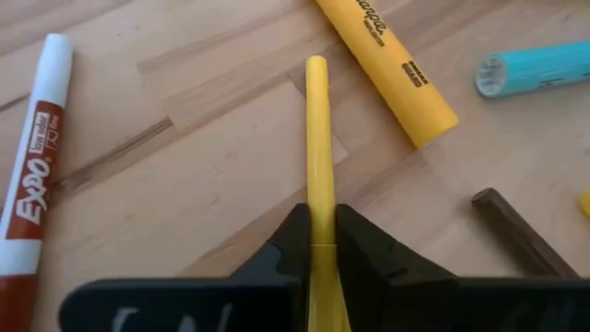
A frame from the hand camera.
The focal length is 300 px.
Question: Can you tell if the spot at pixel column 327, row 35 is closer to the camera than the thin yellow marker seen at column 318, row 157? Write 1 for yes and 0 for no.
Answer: 0

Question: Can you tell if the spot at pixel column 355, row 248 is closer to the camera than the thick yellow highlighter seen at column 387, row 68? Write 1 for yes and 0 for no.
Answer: 1

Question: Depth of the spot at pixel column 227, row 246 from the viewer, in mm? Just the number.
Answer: 105

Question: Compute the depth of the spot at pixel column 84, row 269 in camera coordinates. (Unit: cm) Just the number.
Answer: 9.9

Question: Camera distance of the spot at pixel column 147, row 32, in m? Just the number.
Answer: 0.125

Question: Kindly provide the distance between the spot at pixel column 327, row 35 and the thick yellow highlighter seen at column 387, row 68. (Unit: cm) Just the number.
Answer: 3.5

